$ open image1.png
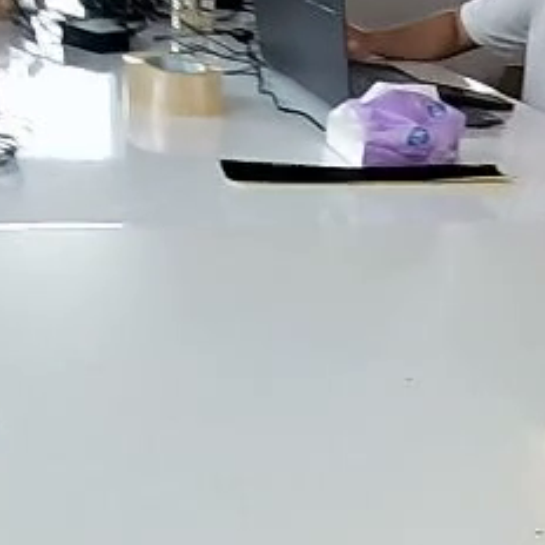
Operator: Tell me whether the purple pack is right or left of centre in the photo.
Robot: right
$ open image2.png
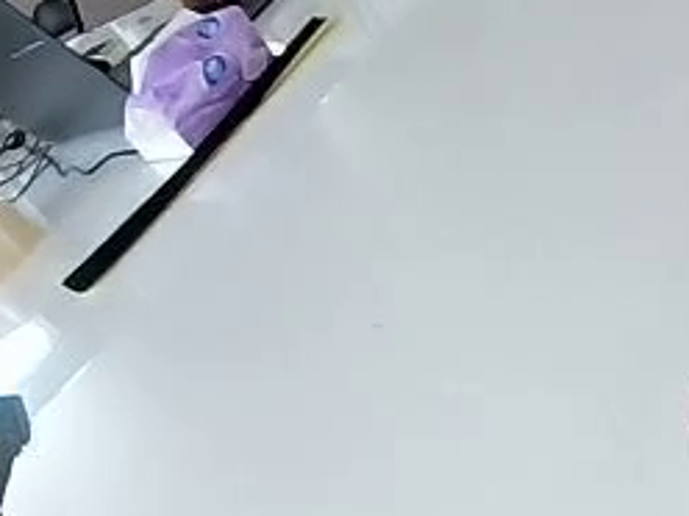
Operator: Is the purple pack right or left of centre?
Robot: left
